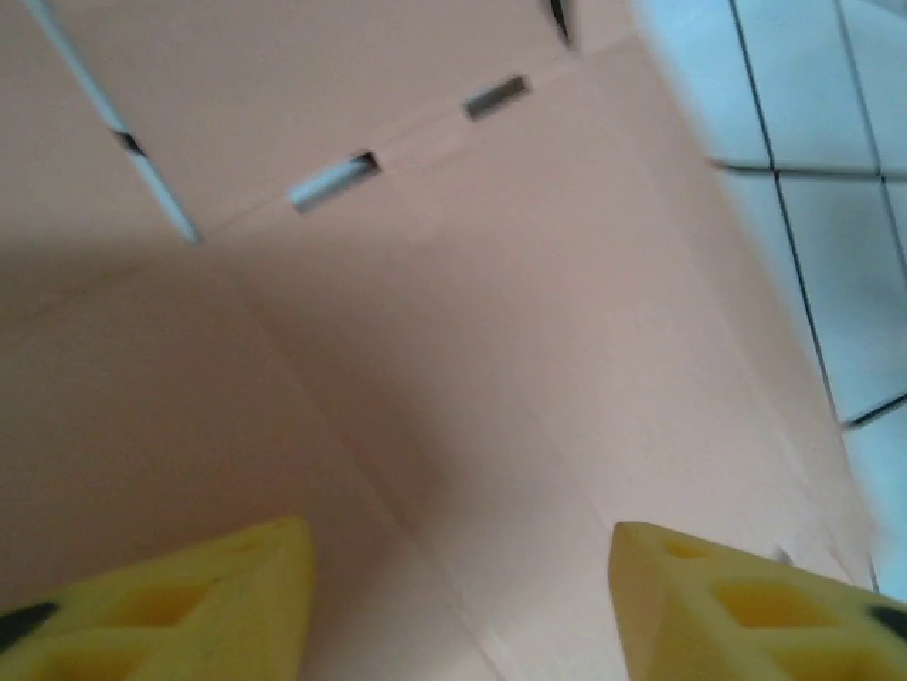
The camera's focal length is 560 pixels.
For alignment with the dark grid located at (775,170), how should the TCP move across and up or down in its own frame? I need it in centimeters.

right 12.1 cm, up 3.7 cm

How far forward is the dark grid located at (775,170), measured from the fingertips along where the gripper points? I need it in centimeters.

14.9 cm

